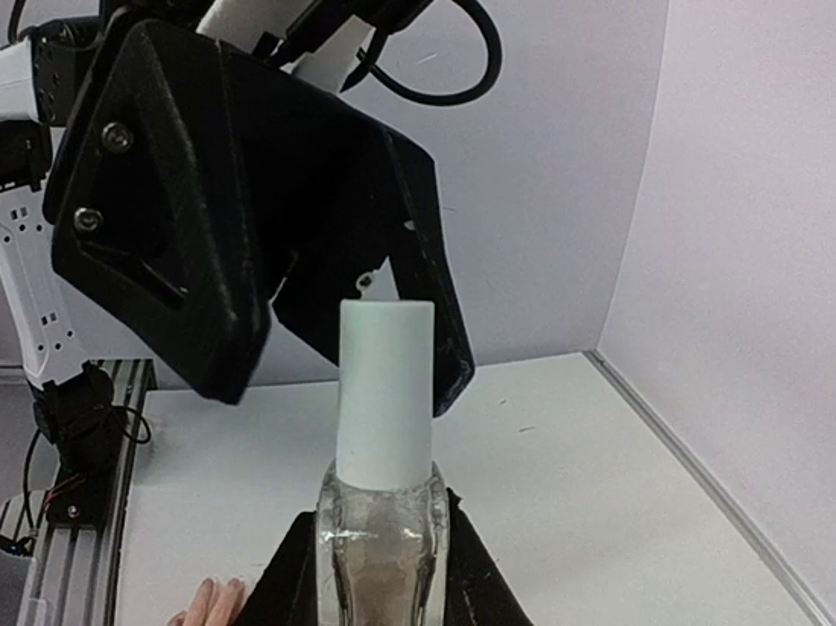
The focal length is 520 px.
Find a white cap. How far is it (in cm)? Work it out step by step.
Location: (385, 336)
Edge pixels: (341, 394), (432, 396)
Span in the image = sqrt((432 - 341)^2 + (396 - 394)^2) = 91 px
Real span ≈ 1.4 cm
Depth = focal length * real span / span in the image = 520 * 1.4 / 91 = 8.0 cm
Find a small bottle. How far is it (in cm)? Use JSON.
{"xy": [382, 518], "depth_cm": 7.5}
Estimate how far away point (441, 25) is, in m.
0.616
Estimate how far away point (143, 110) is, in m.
0.095
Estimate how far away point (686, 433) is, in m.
0.659
